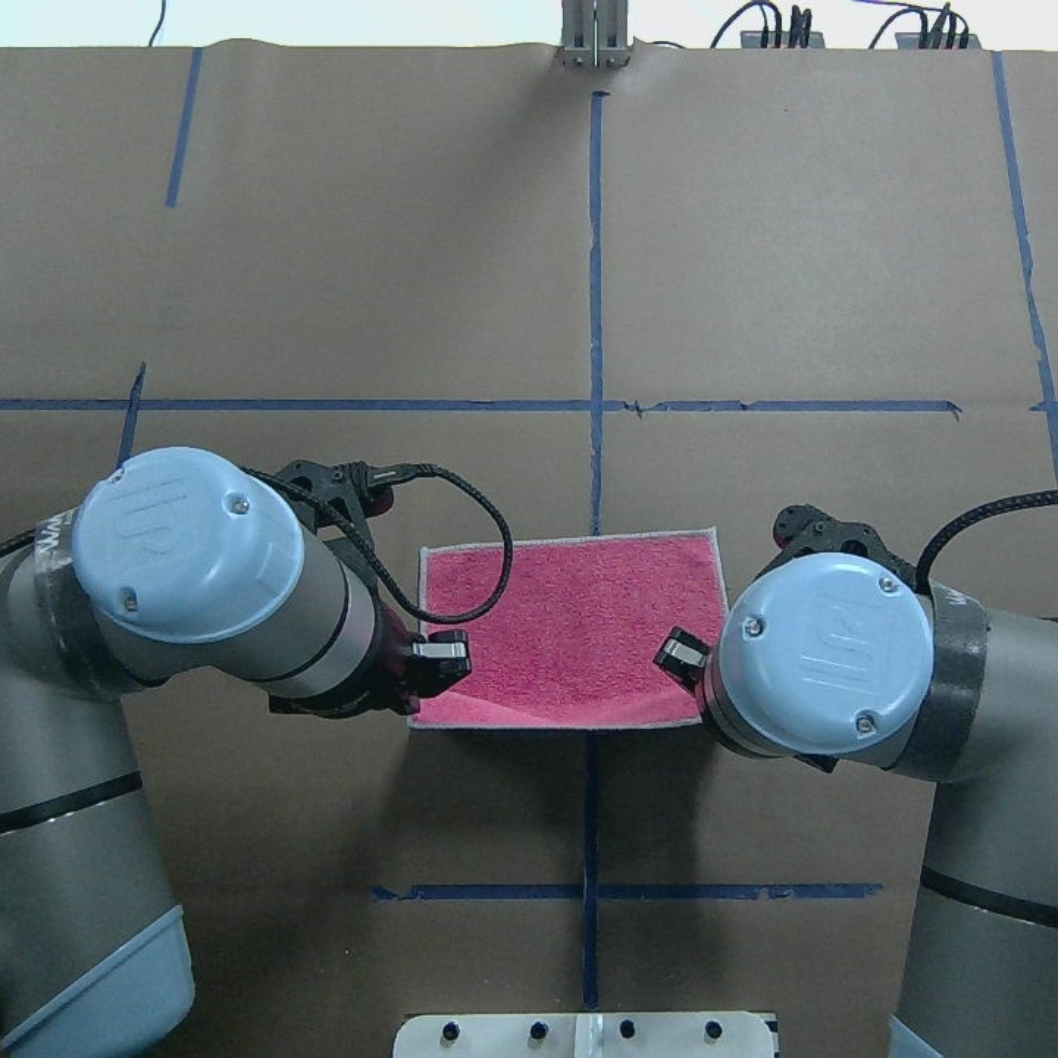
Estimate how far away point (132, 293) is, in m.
0.932
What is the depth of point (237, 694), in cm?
80.3
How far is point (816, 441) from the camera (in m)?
0.889
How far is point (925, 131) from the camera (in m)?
1.004
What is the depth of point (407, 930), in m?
0.744
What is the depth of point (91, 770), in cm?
42.5
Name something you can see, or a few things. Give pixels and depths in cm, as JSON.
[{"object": "aluminium frame post", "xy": [594, 33], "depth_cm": 98.9}]
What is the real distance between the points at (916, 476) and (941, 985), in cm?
54.1
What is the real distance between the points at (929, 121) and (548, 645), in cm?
64.3
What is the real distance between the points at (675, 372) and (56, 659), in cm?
59.6
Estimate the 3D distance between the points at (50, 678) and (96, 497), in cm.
7.9
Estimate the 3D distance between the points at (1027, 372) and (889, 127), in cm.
29.3
